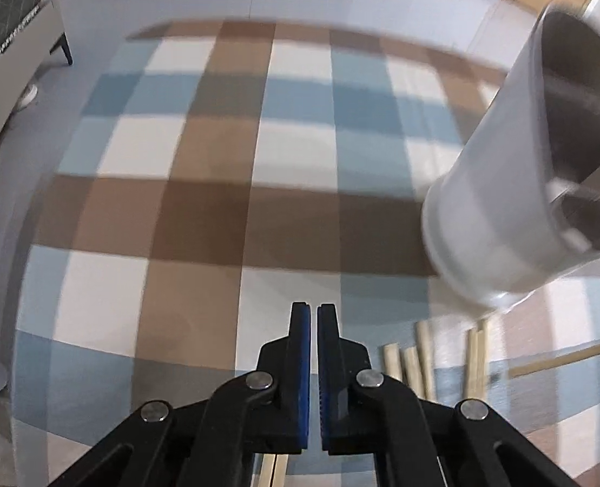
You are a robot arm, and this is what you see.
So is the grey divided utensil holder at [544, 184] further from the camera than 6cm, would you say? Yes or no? yes
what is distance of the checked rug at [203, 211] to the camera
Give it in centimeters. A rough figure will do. 22cm
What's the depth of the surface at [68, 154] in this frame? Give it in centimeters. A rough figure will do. 23cm
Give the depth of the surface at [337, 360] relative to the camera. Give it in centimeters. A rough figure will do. 9cm
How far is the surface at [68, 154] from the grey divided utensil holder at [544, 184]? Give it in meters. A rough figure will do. 0.32m
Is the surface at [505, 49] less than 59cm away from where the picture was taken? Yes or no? no
